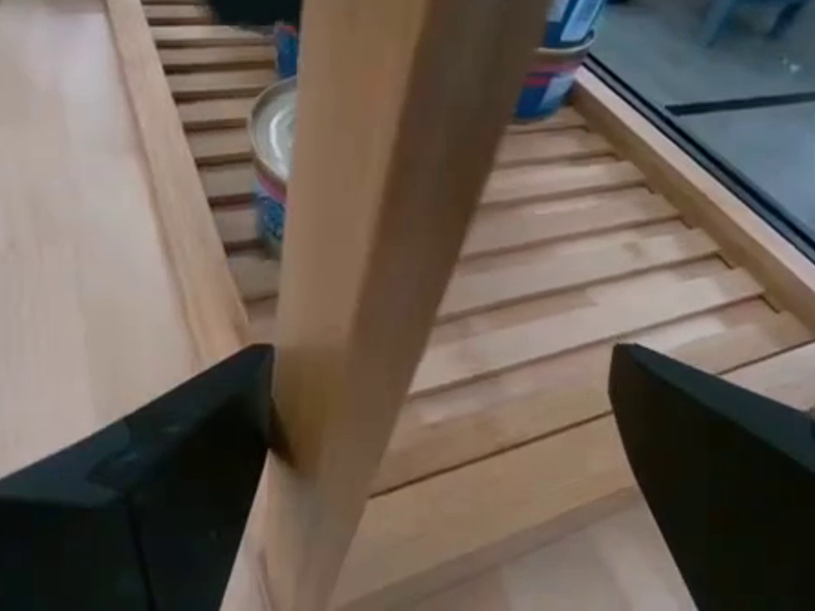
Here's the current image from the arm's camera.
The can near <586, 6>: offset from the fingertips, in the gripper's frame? 86 mm right, 80 mm up, 219 mm forward
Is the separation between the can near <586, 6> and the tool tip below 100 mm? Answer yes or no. no
